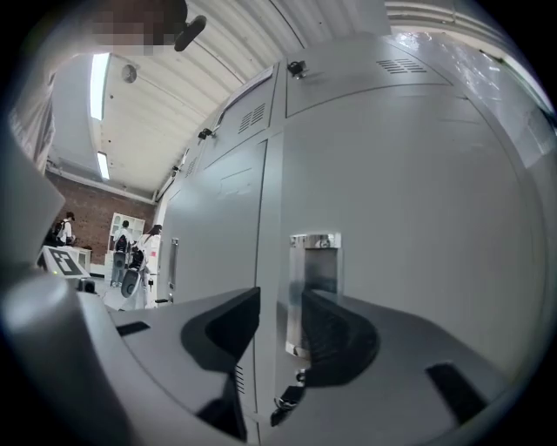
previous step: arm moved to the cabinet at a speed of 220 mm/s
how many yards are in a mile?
there are 1,760 yards in a mile.
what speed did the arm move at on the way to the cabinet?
220 mm/s
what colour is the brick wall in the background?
the brick wall is reddish brown.
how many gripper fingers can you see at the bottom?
two
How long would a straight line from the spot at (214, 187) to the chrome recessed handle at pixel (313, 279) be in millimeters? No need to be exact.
225 mm
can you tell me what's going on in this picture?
a gripper is pointed at a big grey metal cabinet with a shiny recessed handle, and a few people are standing in the room off to the left.
